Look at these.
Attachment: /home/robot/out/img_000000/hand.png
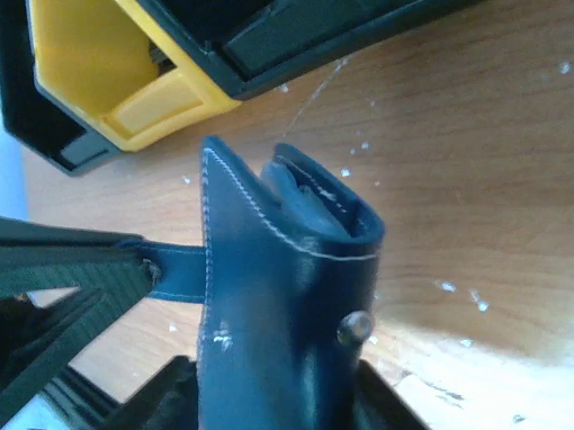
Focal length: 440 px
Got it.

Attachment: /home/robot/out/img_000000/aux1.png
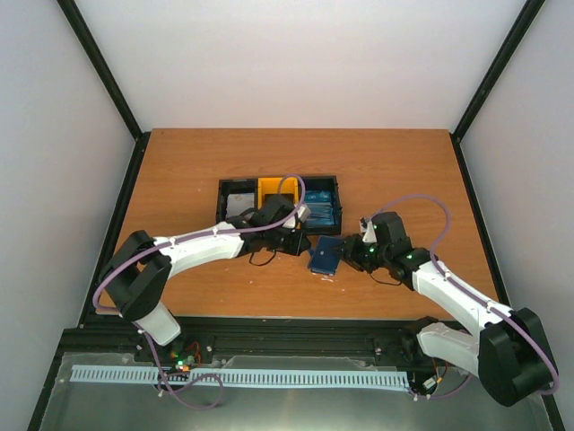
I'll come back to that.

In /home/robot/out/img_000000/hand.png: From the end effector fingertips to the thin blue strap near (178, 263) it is 6.4 centimetres.
